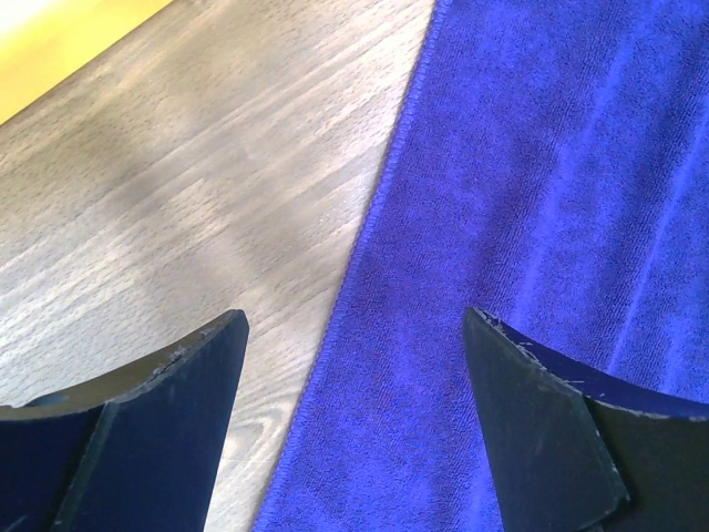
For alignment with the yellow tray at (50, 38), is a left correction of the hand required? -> yes
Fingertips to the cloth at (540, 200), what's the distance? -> 4.5in
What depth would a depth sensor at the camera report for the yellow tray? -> 5.6in
